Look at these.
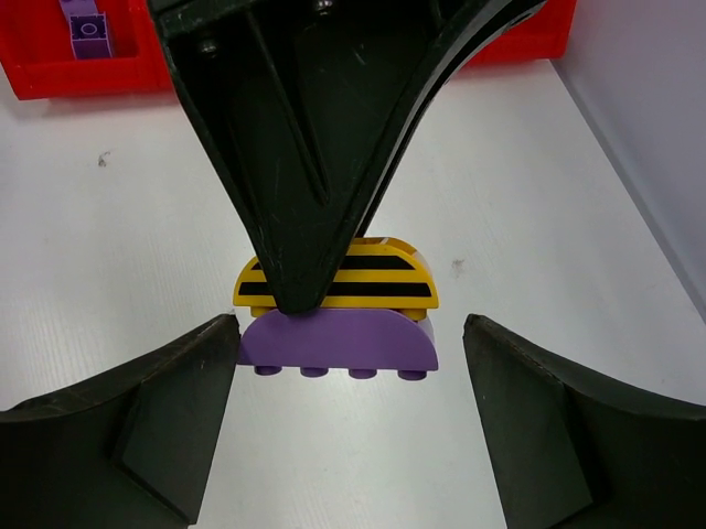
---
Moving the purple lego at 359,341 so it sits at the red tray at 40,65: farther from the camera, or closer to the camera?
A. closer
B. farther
B
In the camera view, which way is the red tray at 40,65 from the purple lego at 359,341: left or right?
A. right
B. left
B
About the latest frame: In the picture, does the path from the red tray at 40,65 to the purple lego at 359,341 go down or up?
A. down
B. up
A
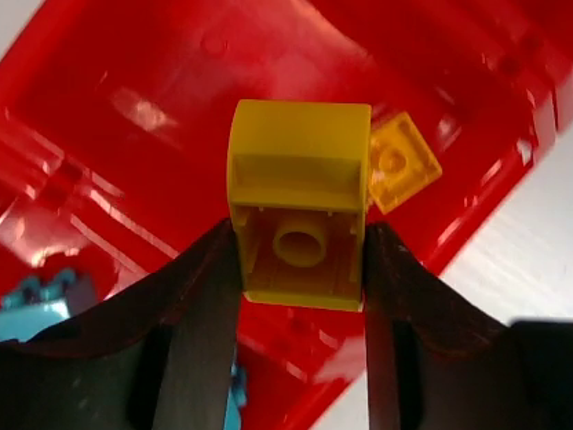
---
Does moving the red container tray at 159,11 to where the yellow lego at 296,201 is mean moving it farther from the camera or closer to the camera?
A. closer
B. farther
A
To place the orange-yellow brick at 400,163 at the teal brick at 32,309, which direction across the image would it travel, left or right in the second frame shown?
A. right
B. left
B
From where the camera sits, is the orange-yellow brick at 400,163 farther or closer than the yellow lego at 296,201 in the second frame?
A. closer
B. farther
B
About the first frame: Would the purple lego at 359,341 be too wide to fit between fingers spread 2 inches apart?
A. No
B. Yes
A
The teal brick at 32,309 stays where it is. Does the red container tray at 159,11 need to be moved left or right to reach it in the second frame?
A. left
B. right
A
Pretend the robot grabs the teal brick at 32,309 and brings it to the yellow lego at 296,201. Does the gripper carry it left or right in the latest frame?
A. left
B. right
B
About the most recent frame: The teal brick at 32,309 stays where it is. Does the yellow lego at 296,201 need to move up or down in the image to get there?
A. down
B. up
A
